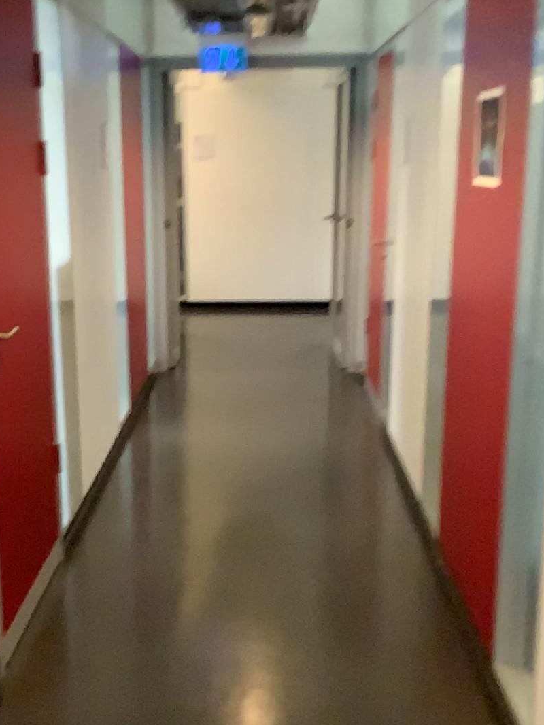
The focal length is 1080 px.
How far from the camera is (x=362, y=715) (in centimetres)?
308

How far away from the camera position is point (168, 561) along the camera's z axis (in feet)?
13.9

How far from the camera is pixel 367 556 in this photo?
14.0ft

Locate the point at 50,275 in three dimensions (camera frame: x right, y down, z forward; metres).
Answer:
(-0.75, -0.29, 3.63)

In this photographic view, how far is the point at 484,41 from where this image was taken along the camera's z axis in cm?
372

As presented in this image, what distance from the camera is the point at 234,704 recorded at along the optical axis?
3119 millimetres

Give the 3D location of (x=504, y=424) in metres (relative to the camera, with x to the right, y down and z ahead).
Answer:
(0.66, 0.18, 3.11)

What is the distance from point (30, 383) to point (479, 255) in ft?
5.07

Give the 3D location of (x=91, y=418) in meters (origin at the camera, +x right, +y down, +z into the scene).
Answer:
(-0.81, 0.25, 4.78)

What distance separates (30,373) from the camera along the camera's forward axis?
339 cm

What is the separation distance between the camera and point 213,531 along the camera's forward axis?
4575 millimetres

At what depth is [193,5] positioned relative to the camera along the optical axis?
16.4 ft

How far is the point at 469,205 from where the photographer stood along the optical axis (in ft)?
12.5
